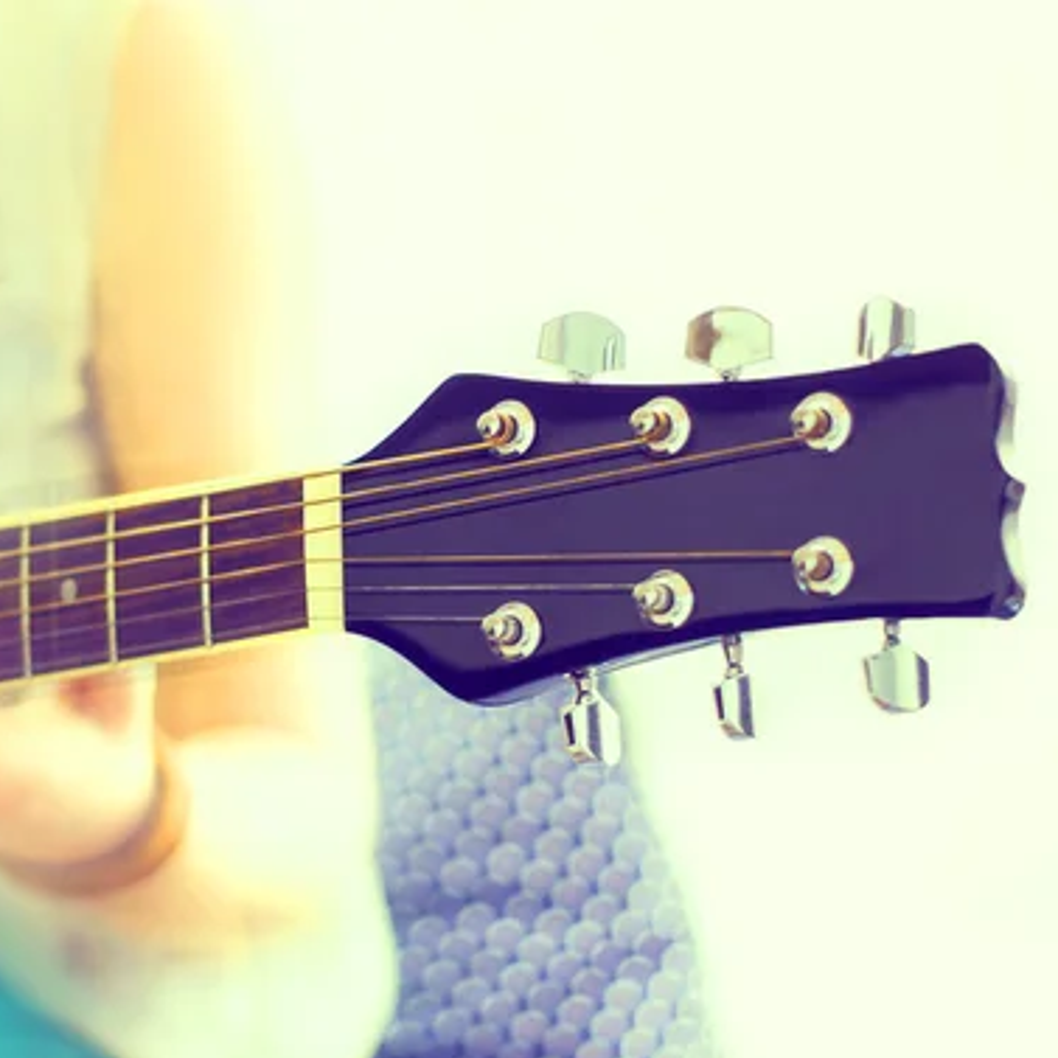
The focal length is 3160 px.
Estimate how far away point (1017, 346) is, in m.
0.91
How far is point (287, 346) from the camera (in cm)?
102.9
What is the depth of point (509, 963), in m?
0.97
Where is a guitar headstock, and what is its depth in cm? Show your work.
Position in the image: (686, 514)
Opposite edges: (349, 559), (1017, 481)
Apparent size = sqrt((1017 - 349)^2 + (559 - 481)^2) = 673 px
Actual size: about 18.5 cm
Depth = focal length * actual size / apparent size = 3160 * 18.5 / 673 = 86.9 cm
